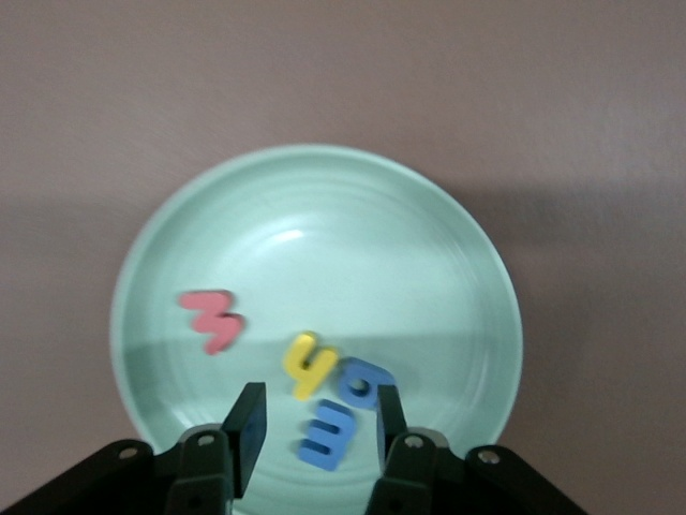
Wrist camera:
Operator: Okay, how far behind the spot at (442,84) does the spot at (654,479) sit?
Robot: Roughly 3.3 cm farther from the camera.
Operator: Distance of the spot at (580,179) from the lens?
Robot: Looks like 21.0 cm.
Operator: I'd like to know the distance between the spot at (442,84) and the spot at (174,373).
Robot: It's about 20.6 cm.
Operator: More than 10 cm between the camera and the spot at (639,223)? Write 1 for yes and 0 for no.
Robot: 1
